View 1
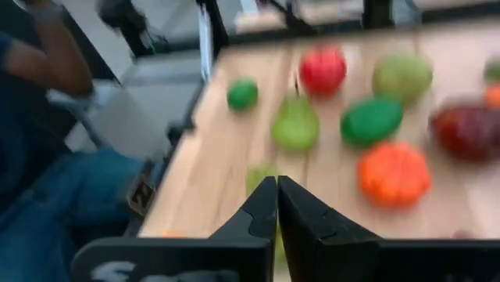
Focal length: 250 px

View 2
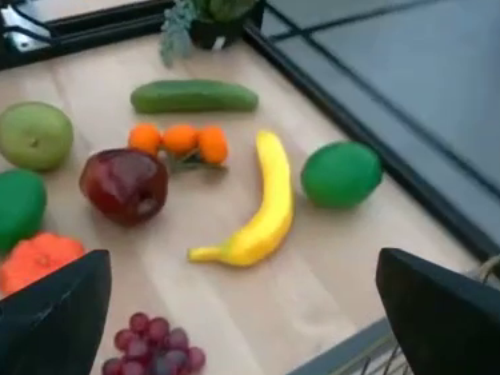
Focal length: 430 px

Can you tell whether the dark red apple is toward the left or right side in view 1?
right
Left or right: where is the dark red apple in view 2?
left
